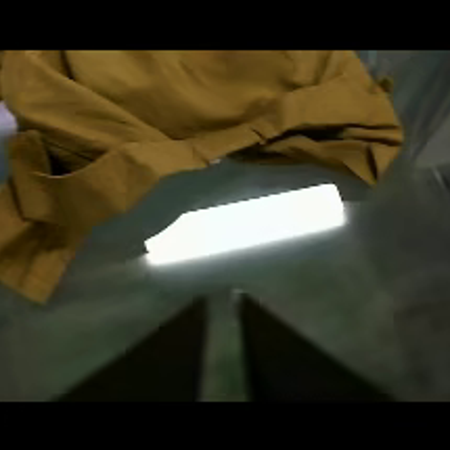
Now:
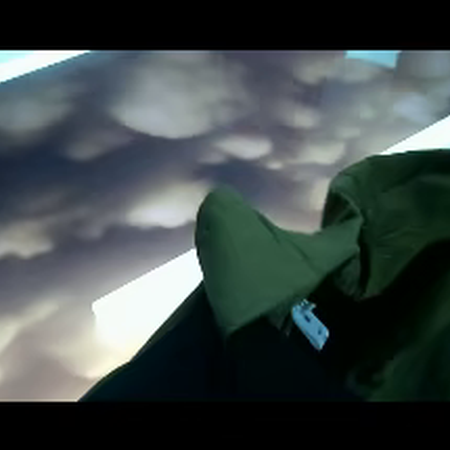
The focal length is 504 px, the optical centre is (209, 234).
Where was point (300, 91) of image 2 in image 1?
out of view
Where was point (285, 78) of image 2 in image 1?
out of view
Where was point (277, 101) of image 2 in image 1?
out of view
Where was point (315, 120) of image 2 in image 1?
out of view
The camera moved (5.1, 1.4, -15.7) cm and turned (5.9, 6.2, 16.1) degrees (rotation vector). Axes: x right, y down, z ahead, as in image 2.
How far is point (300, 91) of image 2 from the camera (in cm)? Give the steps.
Match in image 1: out of view, so can't triangulate
Depth ≈ 65.6 cm
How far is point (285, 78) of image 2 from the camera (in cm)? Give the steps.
Match in image 1: out of view, so can't triangulate
Depth ≈ 65.0 cm
